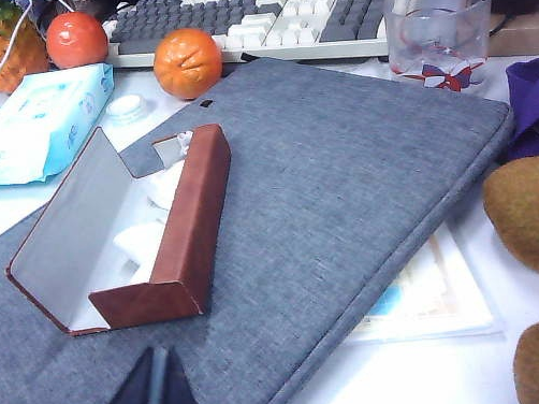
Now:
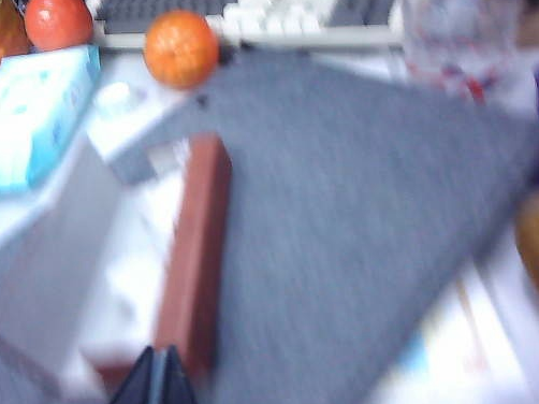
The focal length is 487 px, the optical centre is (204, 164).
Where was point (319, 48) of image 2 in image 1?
[313, 60]
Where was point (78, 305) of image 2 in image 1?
[88, 269]
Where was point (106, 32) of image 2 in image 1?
[120, 53]
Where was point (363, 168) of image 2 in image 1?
[349, 150]
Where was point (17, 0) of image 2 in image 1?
[39, 26]
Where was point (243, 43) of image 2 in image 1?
[244, 57]
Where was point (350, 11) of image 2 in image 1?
[343, 27]
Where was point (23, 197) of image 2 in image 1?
[39, 191]
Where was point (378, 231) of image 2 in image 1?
[360, 199]
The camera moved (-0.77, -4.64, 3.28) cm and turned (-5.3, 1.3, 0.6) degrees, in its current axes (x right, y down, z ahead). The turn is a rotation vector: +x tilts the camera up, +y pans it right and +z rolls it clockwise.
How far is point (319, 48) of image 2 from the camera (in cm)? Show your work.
In image 1: (313, 60)
Lens distortion: small
Without the rotation = (313, 60) rotated by (5.3, -1.3, -0.6) degrees = (303, 11)
Shift in y = 11 - 48 = -37 px
Pixels from centre = 11 - 164 = -153 px
Depth = (focal length * move down - pixels from centre * move ahead) / shift = (487 * (-4.64) - (-153) * 3.28) / (-37) = (-2259.68 - (-501.84)) / (-37) = -1757.84 / (-37) = 47.5 cm
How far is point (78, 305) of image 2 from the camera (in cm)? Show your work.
In image 1: (88, 269)
Lens distortion: small
Without the rotation = (88, 269) rotated by (5.3, -1.3, -0.6) degrees = (79, 224)
Shift in y = 224 - 305 = -81 px
Pixels from centre = 224 - 164 = 60 px
Depth = (focal length * move down - pixels from centre * move ahead) / shift = (487 * (-4.64) - 60 * 3.28) / (-81) = (-2259.68 - 196.8) / (-81) = -2456.48 / (-81) = 30.3 cm
